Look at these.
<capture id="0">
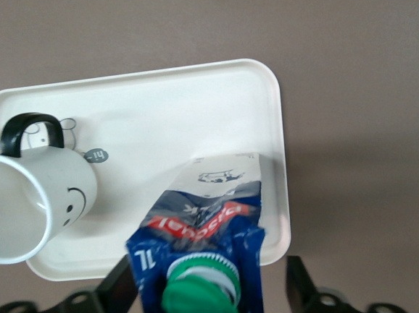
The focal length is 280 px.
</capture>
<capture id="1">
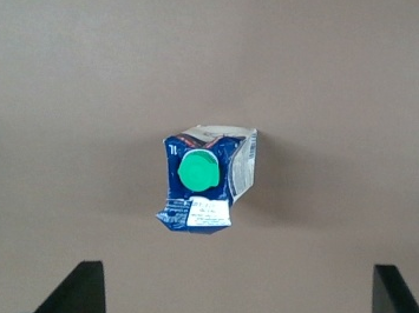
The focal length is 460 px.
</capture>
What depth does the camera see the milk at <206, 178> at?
roughly 0.369 m
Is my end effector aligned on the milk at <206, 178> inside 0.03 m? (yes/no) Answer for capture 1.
no
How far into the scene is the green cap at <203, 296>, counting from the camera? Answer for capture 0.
roughly 0.104 m
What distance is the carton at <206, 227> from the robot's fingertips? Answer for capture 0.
roughly 0.052 m
